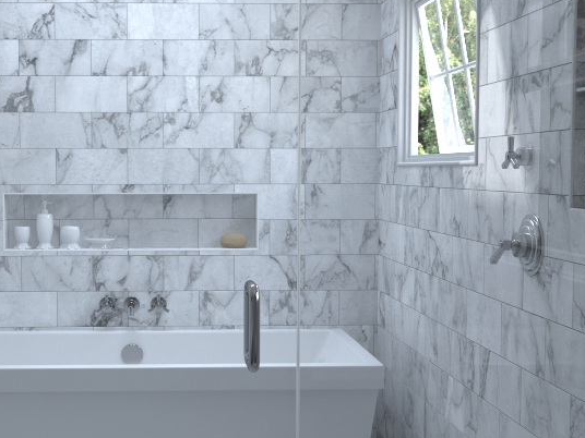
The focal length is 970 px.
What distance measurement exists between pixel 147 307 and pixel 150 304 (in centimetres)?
3

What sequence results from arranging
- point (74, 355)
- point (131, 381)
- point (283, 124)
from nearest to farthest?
point (131, 381), point (74, 355), point (283, 124)

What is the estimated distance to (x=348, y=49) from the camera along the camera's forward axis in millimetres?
6857

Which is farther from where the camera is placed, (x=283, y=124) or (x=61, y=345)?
(x=283, y=124)

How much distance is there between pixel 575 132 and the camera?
528 cm

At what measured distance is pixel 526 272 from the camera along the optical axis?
507 cm

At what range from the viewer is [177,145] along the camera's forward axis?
6.32m

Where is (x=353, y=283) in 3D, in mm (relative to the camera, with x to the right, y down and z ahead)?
(383, 417, 6280)

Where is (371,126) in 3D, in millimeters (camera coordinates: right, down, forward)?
(532, -627, 6696)

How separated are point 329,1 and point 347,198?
149 cm

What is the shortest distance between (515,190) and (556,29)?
0.96m

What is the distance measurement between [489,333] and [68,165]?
2.83 meters

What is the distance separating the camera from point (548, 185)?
5.22 meters

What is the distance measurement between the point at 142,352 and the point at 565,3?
3.13 m

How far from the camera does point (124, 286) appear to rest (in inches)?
233

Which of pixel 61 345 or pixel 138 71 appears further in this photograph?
pixel 138 71

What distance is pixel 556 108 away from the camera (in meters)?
5.38

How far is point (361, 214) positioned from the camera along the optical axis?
21.2 feet

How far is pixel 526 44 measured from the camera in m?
5.65

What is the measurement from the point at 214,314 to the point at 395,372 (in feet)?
3.75

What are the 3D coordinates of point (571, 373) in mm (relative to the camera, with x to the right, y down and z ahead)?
(1305, 729, 4722)

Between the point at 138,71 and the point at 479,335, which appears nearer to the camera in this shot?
the point at 479,335

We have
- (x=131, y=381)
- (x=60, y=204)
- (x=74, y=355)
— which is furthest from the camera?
(x=60, y=204)
